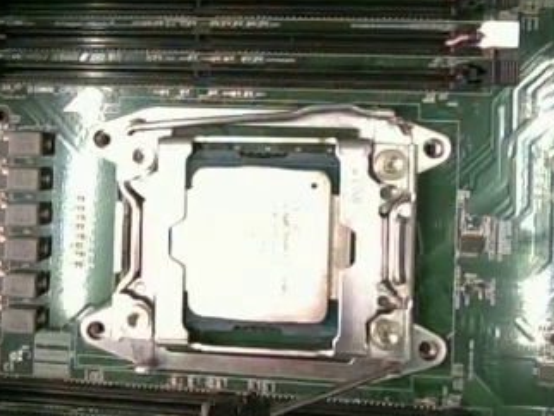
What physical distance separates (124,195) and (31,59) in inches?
1.96

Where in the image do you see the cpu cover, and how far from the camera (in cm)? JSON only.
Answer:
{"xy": [265, 133], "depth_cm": 19.4}

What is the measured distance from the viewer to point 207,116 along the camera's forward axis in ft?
0.64

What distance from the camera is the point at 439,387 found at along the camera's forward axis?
7.93 inches

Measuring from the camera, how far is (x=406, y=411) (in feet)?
0.65

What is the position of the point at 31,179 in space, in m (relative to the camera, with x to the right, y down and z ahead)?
(-0.070, -0.008, 0.189)

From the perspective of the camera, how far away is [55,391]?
0.643 feet

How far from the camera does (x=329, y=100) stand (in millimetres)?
195

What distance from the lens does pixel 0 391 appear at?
195 mm

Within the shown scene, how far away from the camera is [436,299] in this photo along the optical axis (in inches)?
7.86

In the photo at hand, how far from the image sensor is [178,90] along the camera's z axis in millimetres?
195

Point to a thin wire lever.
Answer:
[334, 385]

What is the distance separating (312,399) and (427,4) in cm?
11.3

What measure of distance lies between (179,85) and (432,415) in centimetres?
11.5

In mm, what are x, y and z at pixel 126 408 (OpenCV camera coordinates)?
(-43, 57, 198)

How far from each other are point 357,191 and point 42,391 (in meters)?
0.11
